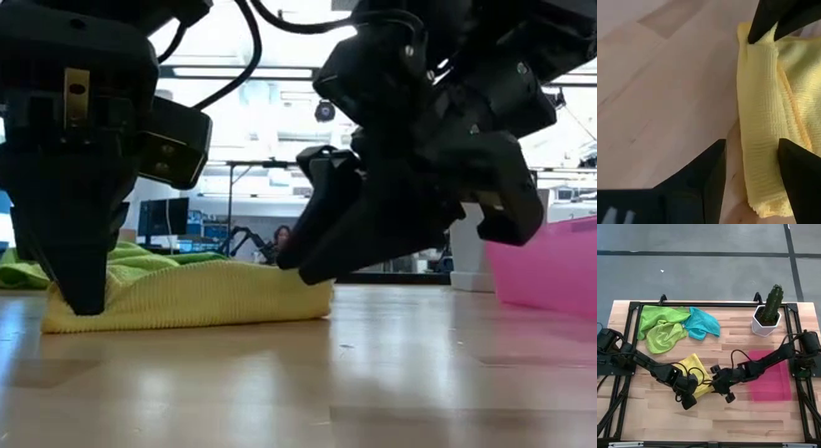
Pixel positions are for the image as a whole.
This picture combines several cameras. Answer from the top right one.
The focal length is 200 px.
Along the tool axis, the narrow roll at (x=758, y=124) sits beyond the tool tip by 2.2 centimetres.
